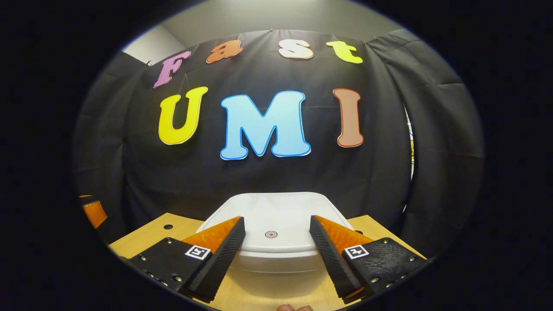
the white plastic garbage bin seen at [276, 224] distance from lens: 6.5 inches
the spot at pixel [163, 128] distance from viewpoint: 18.4 inches
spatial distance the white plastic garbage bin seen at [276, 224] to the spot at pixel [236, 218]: 2.2 inches
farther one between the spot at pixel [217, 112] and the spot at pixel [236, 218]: the spot at pixel [217, 112]
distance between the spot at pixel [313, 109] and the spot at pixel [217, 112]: 15.0 inches
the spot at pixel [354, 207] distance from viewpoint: 21.6 inches
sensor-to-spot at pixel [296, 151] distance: 18.9 inches
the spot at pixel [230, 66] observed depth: 18.6 inches
